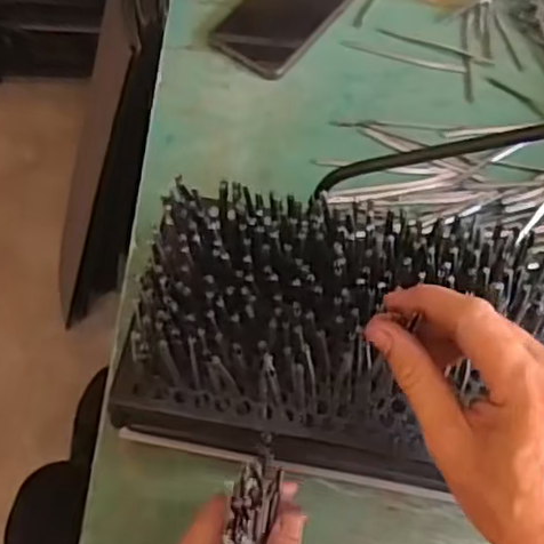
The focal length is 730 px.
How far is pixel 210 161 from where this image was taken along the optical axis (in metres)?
0.577

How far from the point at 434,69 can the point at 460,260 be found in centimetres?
27.8

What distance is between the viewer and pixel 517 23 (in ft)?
2.055

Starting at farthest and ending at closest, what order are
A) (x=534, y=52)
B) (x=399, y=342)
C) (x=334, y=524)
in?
(x=534, y=52) > (x=334, y=524) > (x=399, y=342)

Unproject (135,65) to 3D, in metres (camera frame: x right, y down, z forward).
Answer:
(-0.121, -0.183, 0.644)

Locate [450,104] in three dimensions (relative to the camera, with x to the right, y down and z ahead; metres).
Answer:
(0.150, -0.140, 0.598)

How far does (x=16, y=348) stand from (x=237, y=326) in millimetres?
867

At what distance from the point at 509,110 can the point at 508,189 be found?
0.274 feet

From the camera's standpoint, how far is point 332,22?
626 millimetres

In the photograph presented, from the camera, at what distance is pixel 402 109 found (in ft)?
1.948

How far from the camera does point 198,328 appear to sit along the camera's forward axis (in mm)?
382

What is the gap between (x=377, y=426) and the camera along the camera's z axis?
1.306 feet

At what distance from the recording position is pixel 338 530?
0.451 metres

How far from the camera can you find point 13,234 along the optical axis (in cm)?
120.4

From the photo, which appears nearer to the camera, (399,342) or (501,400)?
(501,400)

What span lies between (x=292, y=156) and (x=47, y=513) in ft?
1.141

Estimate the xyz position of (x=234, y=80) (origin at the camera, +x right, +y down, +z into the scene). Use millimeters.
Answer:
(-31, -161, 608)

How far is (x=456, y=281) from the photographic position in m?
0.387

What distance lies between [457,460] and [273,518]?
0.127 m

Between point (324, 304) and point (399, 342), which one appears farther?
point (324, 304)

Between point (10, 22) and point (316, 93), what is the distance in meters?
0.776

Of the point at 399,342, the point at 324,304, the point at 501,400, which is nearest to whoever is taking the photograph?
the point at 501,400

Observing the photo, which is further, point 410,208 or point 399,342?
point 410,208
